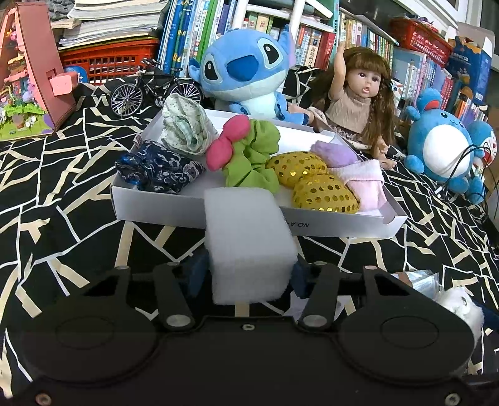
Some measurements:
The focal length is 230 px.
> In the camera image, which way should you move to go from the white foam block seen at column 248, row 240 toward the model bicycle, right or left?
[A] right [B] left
B
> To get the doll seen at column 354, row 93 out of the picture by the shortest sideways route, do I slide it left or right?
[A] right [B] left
A
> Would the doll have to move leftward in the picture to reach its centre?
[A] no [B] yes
B
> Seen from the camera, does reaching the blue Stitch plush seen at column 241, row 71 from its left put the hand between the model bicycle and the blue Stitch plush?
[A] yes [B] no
A
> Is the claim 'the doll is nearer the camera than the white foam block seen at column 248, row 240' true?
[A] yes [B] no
B
